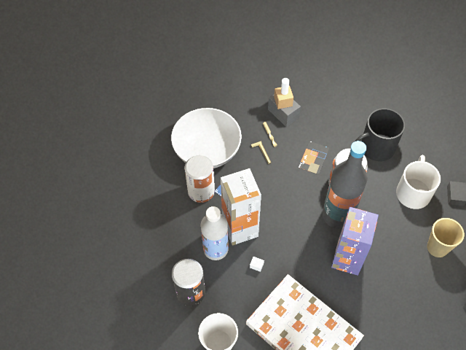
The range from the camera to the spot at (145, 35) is 1.82 m.
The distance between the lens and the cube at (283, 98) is 1.59 m.
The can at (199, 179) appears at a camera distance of 1.44 m.
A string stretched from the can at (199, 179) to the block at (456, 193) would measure 0.62 m.
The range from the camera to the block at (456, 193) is 1.53 m.
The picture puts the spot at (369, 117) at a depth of 1.55 m.
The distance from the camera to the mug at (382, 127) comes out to 1.63 m.
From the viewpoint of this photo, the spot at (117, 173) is 1.59 m away.
